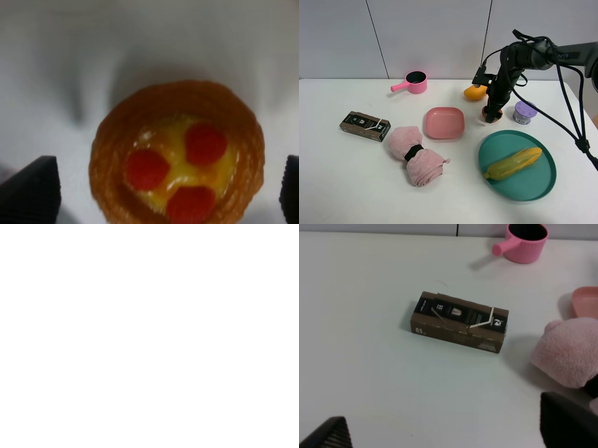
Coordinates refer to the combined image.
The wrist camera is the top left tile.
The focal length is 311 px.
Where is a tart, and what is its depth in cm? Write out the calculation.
Location: (177, 154)
Edges: (91, 151), (263, 151)
Apparent span = 263 - 91 = 172 px
True span ≈ 6.7 cm
Distance = focal length × true span / apparent span = 311 × 6.7 / 172 = 12.1 cm
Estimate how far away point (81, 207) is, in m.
0.144
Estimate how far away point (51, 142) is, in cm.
13.1
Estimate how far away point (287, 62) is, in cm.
13.5
